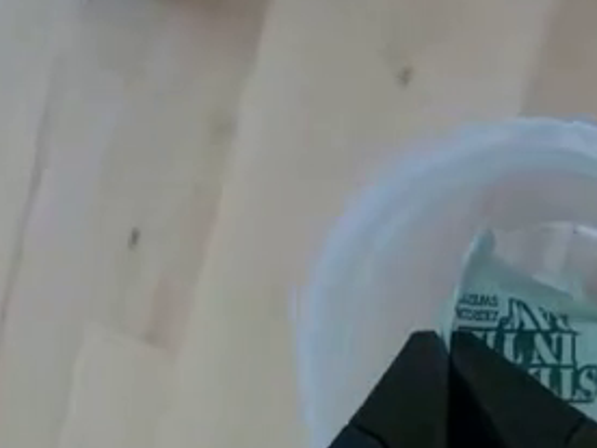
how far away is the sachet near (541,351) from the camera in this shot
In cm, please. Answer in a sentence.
The distance from the camera to the sachet near (541,351) is 15.5 centimeters.
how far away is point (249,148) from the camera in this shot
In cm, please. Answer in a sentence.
The distance from the camera to point (249,148) is 23.9 centimeters.
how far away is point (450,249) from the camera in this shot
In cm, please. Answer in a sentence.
The distance from the camera to point (450,249) is 20.1 centimeters.
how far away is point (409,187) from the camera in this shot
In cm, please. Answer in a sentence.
The distance from the camera to point (409,187) is 20.6 centimeters.
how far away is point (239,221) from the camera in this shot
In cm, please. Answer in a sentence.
The distance from the camera to point (239,221) is 24.0 centimeters.
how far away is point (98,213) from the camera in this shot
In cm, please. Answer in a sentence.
The distance from the camera to point (98,213) is 27.3 centimeters.
